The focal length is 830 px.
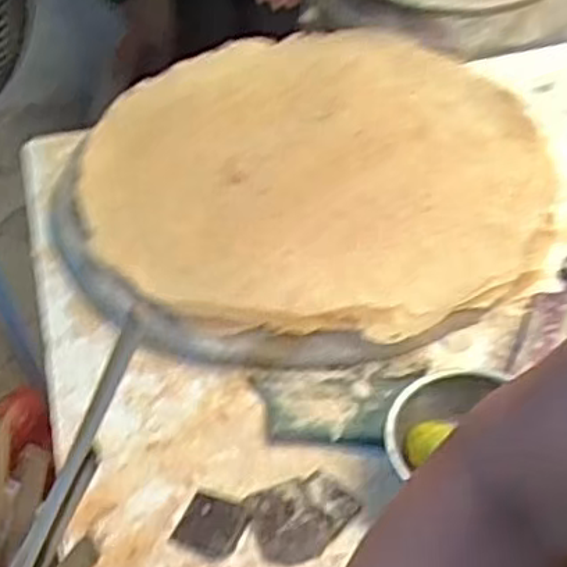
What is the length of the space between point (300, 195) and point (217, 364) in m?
0.278

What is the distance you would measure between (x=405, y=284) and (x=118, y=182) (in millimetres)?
396

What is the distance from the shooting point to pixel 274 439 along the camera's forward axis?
85.4 centimetres

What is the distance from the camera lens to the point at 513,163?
1.108 metres

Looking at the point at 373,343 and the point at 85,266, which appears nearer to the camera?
the point at 373,343

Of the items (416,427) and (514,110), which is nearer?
(416,427)

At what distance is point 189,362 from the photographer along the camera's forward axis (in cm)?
93.2

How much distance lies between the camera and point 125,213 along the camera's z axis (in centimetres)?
104.4

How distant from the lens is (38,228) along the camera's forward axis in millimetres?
1084

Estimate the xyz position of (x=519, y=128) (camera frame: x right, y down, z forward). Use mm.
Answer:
(330, -217, 1175)

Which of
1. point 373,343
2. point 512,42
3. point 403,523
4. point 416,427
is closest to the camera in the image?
point 403,523

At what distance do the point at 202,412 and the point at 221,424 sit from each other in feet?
0.088

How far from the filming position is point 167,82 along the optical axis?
3.961ft

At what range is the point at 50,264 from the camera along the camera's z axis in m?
1.041

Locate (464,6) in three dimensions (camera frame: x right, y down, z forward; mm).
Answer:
(410, -625, 1905)

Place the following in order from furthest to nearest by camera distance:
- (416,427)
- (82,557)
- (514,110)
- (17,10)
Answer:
(514,110)
(17,10)
(416,427)
(82,557)

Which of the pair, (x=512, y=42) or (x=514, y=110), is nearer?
(x=514, y=110)

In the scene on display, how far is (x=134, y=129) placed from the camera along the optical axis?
1.187m

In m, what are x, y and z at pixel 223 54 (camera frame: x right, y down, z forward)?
(-0.089, -0.336, 1.238)

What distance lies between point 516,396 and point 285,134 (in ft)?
2.855

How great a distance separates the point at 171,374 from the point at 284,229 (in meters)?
0.234

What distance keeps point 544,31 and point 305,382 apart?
1408 mm

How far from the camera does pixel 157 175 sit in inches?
43.44
